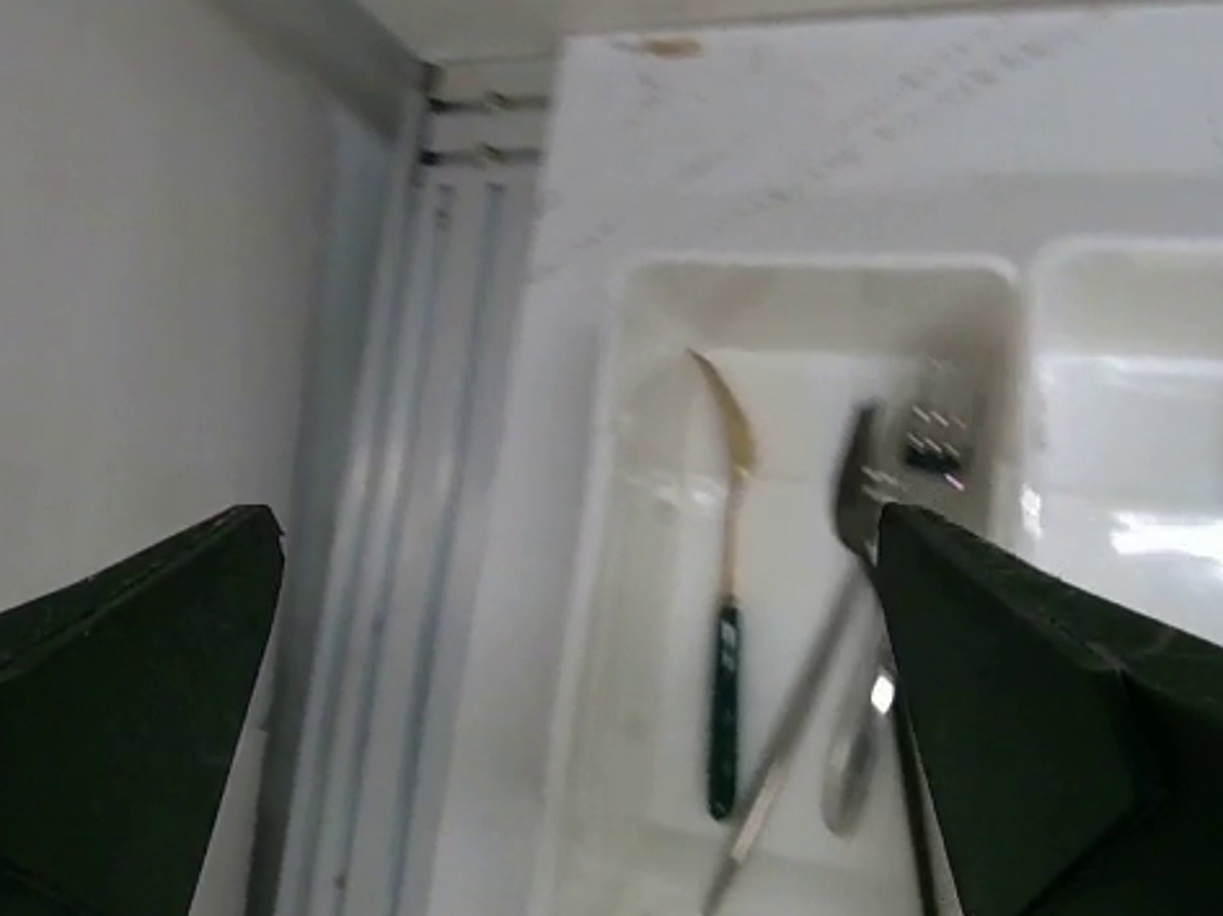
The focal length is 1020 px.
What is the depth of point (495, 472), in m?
0.49
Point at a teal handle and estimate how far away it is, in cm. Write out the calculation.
Location: (725, 648)
Edge pixels: (721, 819), (726, 599)
Size in the image = sqrt((726 - 721)**2 + (819 - 599)**2) = 220 px
True size ~ 8.5 cm
Distance from the camera = focal length * true size / size in the image = 1020 * 8.5 / 220 = 39.4 cm
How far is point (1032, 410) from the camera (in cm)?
30.8
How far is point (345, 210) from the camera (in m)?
0.60
